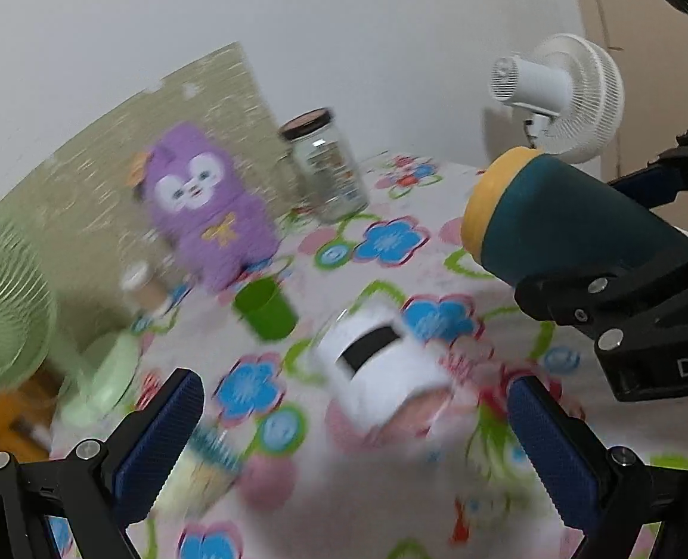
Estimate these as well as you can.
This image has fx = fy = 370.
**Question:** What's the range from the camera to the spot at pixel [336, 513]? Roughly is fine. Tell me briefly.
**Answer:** The camera is 203 millimeters from the spot at pixel [336, 513].

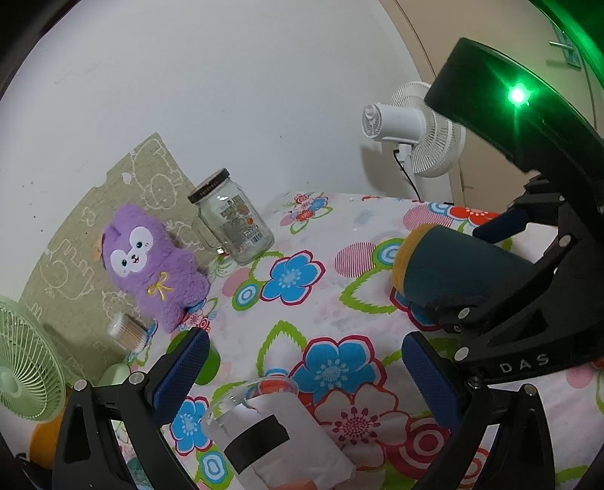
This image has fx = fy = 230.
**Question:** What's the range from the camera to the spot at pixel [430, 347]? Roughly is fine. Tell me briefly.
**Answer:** The camera is 88 millimeters from the spot at pixel [430, 347].

